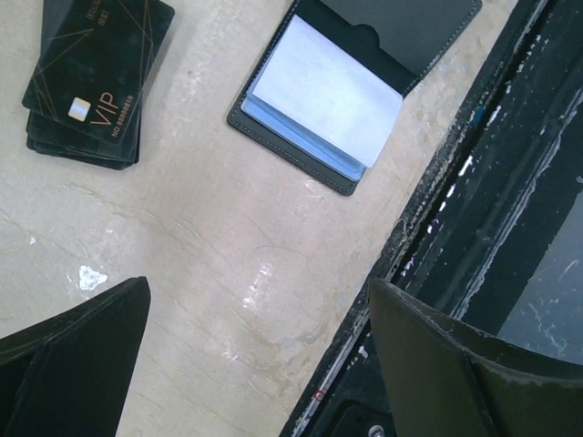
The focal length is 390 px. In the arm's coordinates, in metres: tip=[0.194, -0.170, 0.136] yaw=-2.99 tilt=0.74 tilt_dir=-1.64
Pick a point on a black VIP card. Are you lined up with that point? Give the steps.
Black VIP card: at (98, 52)
Where the gripper would land if lowered vertically: (227, 234)
Error right in the picture ≈ -0.073 m
Error up in the picture ≈ 0.108 m
Picture right, in the arm's axes = (cos(yaw), sin(yaw)) = (cos(-2.99), sin(-2.99)) = (-0.989, -0.151)
Picture up, in the arm's axes = (-sin(yaw), cos(yaw)) = (0.151, -0.989)
Move = error right × picture right + error up × picture up = -0.073 × (-0.989, -0.151) + 0.108 × (0.151, -0.989) = (0.089, -0.096) m
Goal = tip + move = (0.194, -0.170) + (0.089, -0.096) = (0.283, -0.266) m
Length of the move = √(0.089² + (-0.096)²) = 0.131 m
Lined up (within 0.02 m)? 0.131 ≥ 0.02, so no
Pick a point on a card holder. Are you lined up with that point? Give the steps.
Card holder: at (395, 34)
Where the gripper would land if lowered vertically: (227, 234)
Error right in the picture ≈ 0.117 m
Error up in the picture ≈ 0.141 m
Picture right, in the arm's axes = (cos(yaw), sin(yaw)) = (cos(-2.99), sin(-2.99)) = (-0.989, -0.151)
Picture up, in the arm's axes = (-sin(yaw), cos(yaw)) = (0.151, -0.989)
Move = error right × picture right + error up × picture up = 0.117 × (-0.989, -0.151) + 0.141 × (0.151, -0.989) = (-0.094, -0.157) m
Goal = tip + move = (0.194, -0.170) + (-0.094, -0.157) = (0.100, -0.327) m
Length of the move = √((-0.094)² + (-0.157)²) = 0.183 m
Lined up (within 0.02 m)? 0.183 ≥ 0.02, so no
